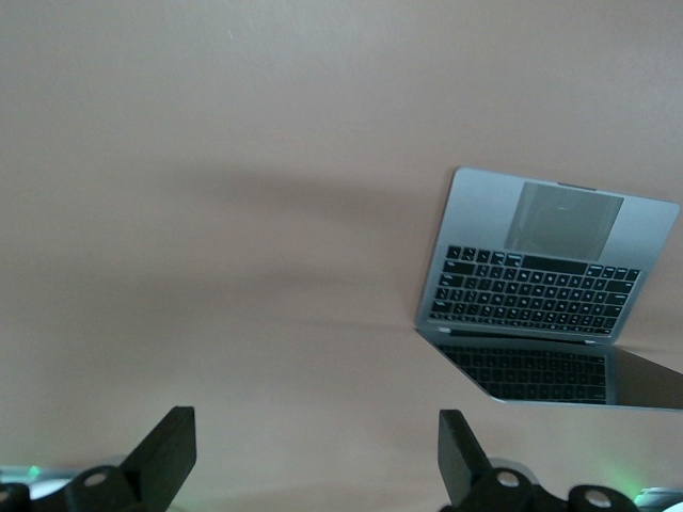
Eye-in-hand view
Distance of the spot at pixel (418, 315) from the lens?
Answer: 52.5 centimetres.
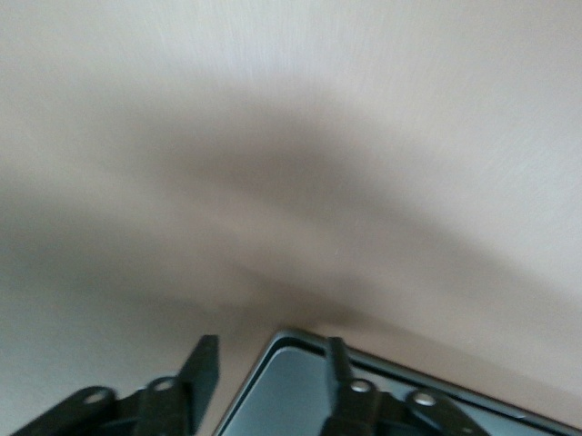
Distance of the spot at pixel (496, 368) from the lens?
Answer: 22.3 centimetres.
